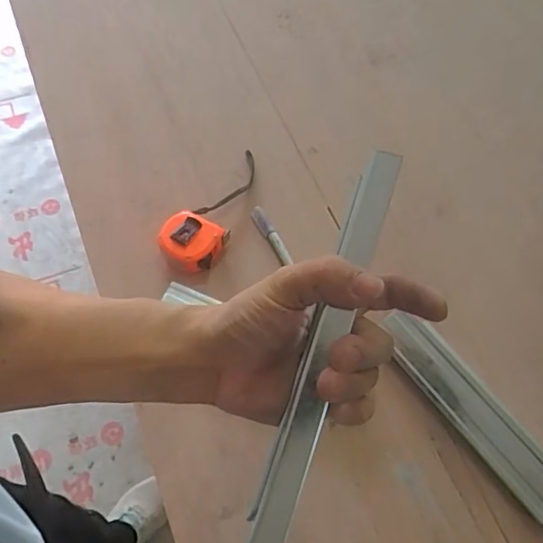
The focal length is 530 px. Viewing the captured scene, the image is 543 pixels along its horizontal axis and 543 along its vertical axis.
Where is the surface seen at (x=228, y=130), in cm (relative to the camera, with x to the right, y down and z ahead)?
(-6.0, -19.8, 74.8)

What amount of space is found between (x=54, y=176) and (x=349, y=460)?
136.7 cm

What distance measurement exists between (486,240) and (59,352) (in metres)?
0.539

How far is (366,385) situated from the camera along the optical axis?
28.9cm

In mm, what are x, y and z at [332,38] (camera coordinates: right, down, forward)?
(96, -368, 843)

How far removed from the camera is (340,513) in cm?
51.0

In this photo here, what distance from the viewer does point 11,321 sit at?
11.66 inches

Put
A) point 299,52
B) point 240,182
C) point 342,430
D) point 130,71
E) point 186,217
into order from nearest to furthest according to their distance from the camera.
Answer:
point 342,430
point 186,217
point 240,182
point 130,71
point 299,52

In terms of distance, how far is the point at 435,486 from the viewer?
1.733 ft

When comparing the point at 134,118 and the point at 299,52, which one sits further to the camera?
the point at 299,52

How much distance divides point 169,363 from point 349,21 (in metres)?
0.723

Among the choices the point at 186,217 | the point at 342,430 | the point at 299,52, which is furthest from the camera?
the point at 299,52

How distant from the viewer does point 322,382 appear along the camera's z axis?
0.268m

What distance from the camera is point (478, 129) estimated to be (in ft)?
2.522

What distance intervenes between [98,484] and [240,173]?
863 millimetres

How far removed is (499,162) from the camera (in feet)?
2.446

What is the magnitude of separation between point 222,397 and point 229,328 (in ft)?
0.152

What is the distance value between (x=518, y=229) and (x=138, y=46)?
1.933 feet

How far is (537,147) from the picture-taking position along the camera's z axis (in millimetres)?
779

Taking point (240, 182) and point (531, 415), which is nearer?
point (531, 415)

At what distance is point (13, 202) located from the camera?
152.9cm

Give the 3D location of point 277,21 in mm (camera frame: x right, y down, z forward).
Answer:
(9, -401, 853)

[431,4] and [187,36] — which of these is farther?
[431,4]
